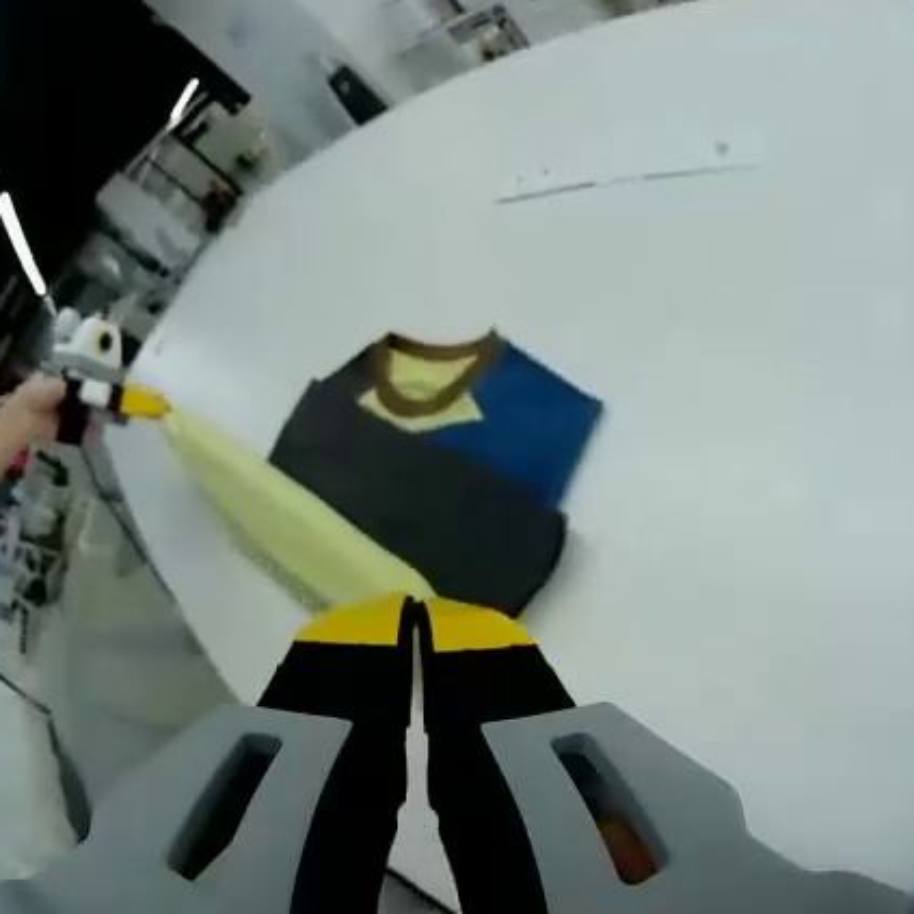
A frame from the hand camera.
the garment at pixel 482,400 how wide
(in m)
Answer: Approximately 0.096 m.
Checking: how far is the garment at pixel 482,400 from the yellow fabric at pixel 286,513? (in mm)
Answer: Approximately 162 mm.
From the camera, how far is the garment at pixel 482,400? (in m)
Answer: Approximately 0.330 m.
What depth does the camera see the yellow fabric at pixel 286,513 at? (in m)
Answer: Approximately 0.310 m.
